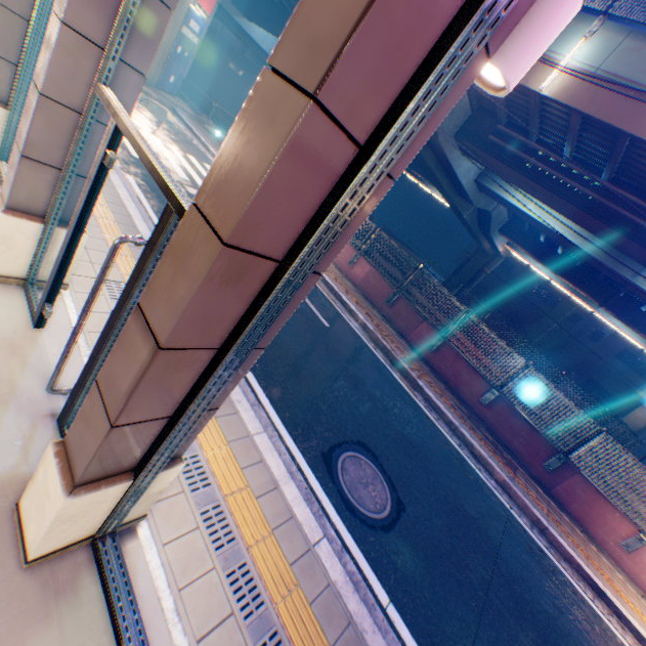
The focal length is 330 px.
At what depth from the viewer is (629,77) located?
34.3ft

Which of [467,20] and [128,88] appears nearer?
[467,20]

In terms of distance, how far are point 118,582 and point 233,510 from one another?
110 centimetres

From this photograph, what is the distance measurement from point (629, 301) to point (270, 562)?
32655mm

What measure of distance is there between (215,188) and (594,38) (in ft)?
53.7

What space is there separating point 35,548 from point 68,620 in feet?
1.65

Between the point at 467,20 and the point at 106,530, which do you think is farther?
the point at 106,530

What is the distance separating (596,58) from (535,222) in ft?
31.8

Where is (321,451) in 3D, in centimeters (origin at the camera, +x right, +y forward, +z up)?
(-2, 499, -197)

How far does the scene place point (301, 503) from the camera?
12.4 feet

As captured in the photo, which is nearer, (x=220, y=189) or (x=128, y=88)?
(x=220, y=189)

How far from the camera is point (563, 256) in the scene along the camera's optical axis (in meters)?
27.5

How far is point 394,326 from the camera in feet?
39.7

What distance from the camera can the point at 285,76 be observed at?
3.61 ft

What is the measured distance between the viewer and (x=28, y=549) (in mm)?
2078

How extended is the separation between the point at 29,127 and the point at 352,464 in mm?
5516

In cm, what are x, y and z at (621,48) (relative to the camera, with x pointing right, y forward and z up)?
(966, 1060, 886)

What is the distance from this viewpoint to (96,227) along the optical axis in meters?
5.30

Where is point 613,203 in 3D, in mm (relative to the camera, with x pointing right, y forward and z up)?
(11651, 13150, 4795)

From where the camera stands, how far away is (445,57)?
44.2 inches

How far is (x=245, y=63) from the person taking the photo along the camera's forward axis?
216 feet

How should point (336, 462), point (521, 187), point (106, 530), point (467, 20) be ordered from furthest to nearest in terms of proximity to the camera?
point (521, 187), point (336, 462), point (106, 530), point (467, 20)

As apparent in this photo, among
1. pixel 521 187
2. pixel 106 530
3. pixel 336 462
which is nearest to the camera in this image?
pixel 106 530
